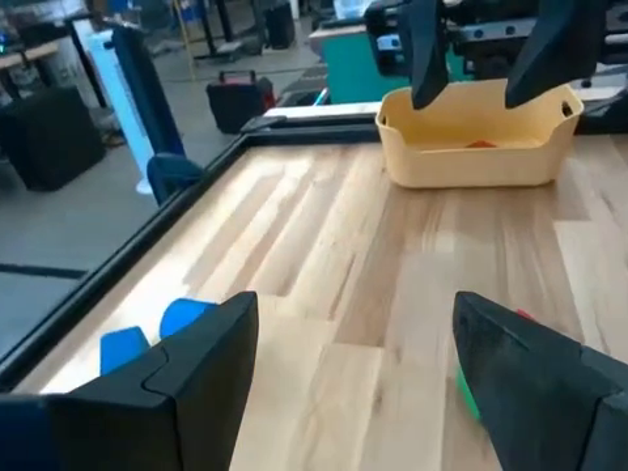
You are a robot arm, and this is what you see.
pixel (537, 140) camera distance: 51 cm
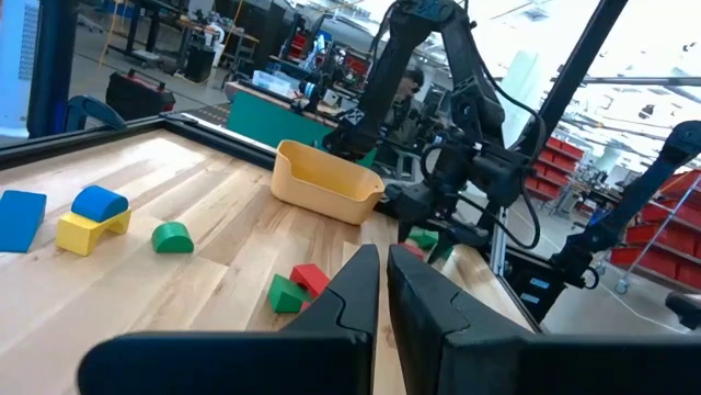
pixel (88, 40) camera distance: 417 cm
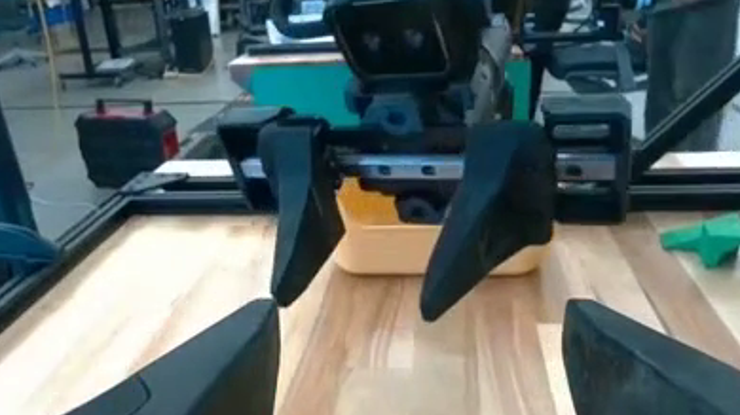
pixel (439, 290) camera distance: 21 cm
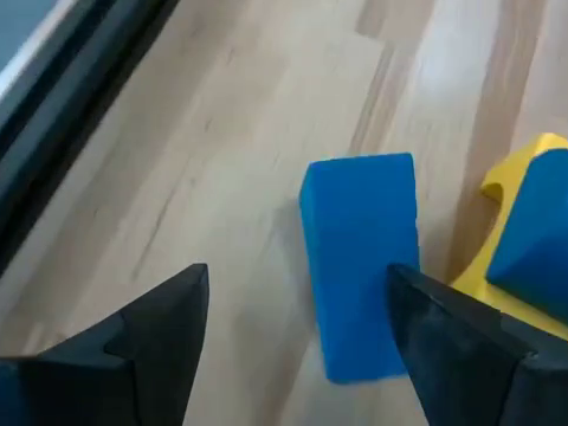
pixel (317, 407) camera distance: 10 cm
